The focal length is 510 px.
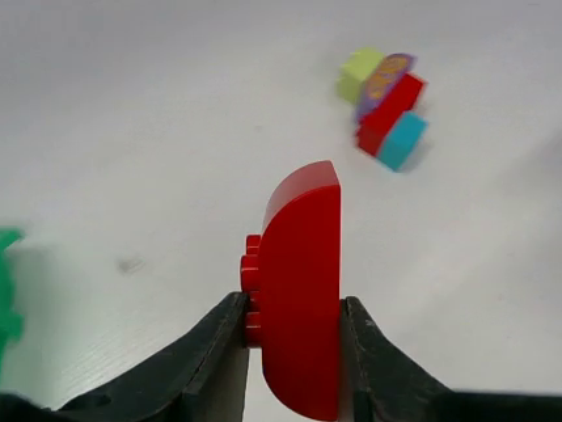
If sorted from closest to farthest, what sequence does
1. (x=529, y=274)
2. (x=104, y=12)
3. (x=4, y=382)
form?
1. (x=4, y=382)
2. (x=529, y=274)
3. (x=104, y=12)

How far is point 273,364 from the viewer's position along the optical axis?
0.131 metres

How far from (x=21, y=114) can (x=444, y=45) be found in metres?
0.347

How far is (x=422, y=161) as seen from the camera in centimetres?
39.7

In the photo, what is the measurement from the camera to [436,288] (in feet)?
1.152

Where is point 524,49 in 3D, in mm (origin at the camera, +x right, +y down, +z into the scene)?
(220, -146, 460)

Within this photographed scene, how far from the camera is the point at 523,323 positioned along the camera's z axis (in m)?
0.345

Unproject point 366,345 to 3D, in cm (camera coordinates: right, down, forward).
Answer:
(1.7, 2.7, 10.1)

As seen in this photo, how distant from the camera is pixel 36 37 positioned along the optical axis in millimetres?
418

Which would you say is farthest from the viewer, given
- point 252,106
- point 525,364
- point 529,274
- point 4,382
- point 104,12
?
point 104,12

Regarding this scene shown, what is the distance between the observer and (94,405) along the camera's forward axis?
7.1cm

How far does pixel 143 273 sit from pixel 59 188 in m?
0.087

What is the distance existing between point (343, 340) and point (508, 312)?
28.2cm

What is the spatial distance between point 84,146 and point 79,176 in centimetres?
2.5

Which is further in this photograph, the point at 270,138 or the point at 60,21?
the point at 60,21

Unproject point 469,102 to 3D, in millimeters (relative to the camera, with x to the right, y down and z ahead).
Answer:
(158, -90, 426)

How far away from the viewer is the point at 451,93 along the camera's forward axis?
1.407ft

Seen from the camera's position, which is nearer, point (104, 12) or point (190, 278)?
point (190, 278)

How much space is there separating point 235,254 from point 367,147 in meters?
0.130

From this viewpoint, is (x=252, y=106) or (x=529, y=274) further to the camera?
(x=252, y=106)

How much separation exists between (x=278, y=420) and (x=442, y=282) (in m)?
0.147

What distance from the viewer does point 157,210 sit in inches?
14.22

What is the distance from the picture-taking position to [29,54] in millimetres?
410
